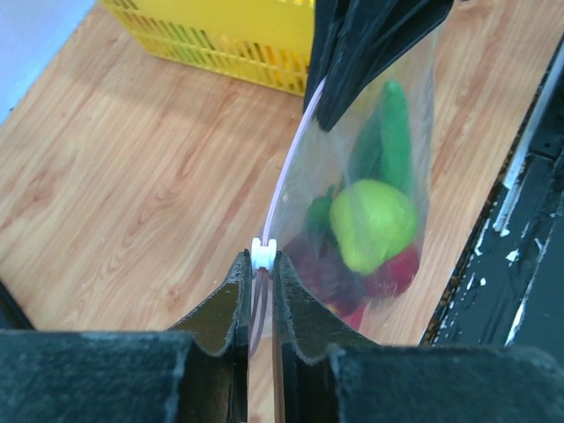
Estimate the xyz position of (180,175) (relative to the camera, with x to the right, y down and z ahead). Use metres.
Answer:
(-0.141, -0.049, 0.522)

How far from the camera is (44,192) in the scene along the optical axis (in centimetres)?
55.0

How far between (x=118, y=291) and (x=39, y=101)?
366mm

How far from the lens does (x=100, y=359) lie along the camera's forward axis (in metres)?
0.03

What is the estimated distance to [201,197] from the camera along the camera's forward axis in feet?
1.66

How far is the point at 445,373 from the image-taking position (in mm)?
33

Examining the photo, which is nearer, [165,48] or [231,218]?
[231,218]

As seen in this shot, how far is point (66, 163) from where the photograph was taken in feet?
1.84

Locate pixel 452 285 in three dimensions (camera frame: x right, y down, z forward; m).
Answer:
(0.191, 0.083, 0.433)

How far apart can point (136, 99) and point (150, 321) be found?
0.34 meters

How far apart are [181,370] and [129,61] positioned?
673 millimetres

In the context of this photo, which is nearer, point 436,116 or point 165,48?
point 436,116

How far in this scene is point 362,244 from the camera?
25.8 cm

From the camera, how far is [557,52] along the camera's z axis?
495 millimetres

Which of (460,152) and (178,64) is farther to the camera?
(178,64)

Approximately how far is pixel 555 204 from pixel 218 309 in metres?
0.47

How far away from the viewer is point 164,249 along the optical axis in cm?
49.1

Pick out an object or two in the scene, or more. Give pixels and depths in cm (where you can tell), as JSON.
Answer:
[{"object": "pinkish zipper", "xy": [282, 179]}, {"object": "small white slider", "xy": [263, 253], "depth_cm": 13.9}]
